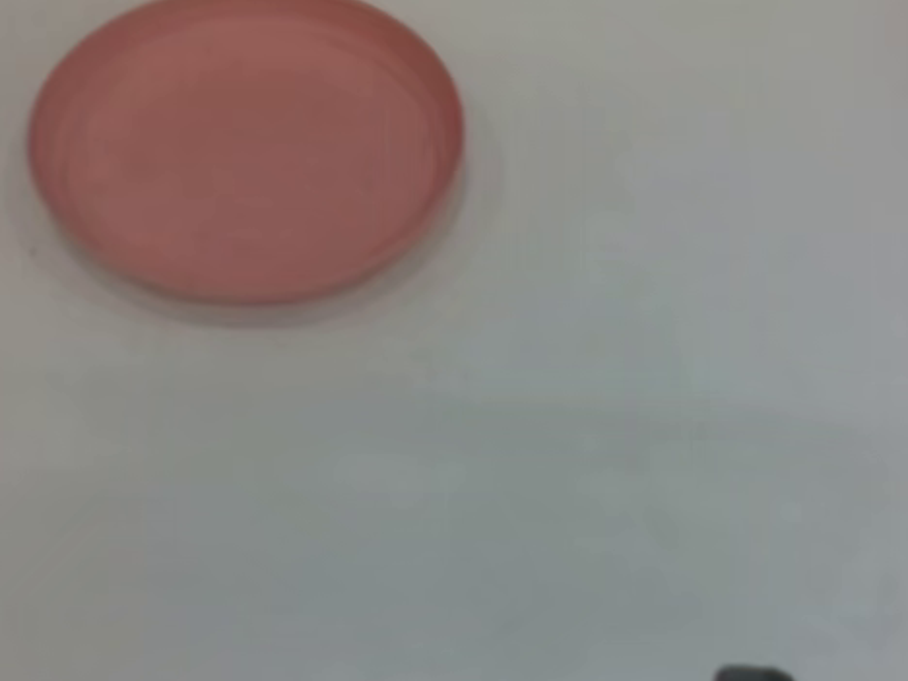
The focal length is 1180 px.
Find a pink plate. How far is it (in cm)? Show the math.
Pixel: (247, 140)
Endpoints: (28, 145), (462, 145)
Size in pixels = 462 - 28 = 434 px
Real size ≈ 20.4 cm
Distance = focal length * real size / size in pixels = 1180 * 20.4 / 434 = 55.5 cm
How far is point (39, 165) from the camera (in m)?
0.551
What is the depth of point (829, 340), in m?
0.536
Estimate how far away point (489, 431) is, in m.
0.505
